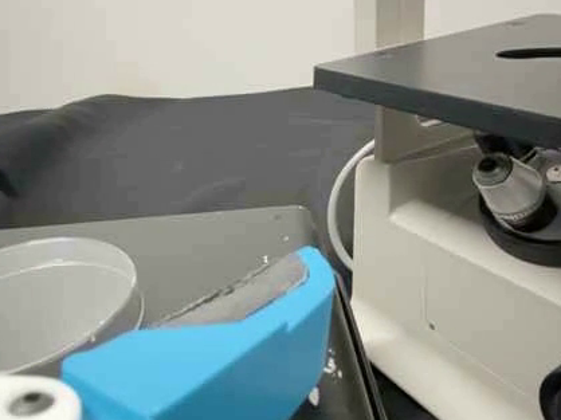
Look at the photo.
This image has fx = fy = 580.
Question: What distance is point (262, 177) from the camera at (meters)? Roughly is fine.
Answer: 0.67 m

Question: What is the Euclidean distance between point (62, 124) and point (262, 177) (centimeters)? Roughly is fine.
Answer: 34 cm

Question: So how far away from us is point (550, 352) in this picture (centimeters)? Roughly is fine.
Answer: 27 cm

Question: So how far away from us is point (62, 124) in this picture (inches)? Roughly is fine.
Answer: 32 in

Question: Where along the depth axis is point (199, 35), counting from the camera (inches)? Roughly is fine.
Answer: 40 in

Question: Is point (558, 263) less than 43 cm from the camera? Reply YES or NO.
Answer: YES

